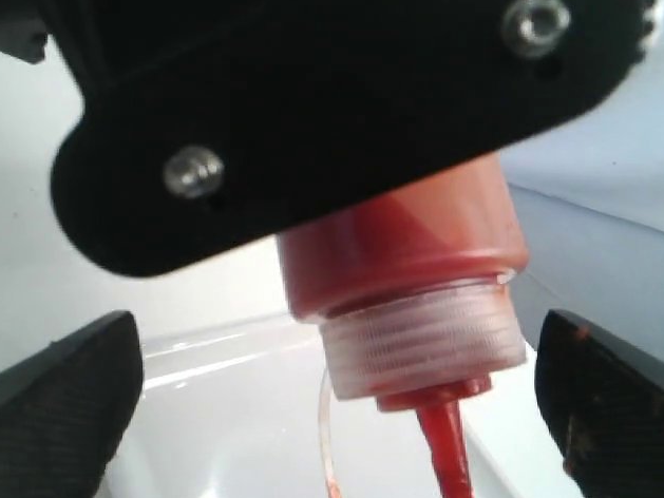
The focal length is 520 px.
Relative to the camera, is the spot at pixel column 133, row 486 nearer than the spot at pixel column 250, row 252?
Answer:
yes
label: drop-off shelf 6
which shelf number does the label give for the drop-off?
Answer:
shelf 6
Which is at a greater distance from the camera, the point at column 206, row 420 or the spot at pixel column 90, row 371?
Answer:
the point at column 206, row 420
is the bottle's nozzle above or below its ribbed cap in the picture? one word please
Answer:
below
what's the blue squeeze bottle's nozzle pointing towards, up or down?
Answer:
it points down, but the bottle is red
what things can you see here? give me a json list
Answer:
["squeeze bottle", "black gripper", "screws"]
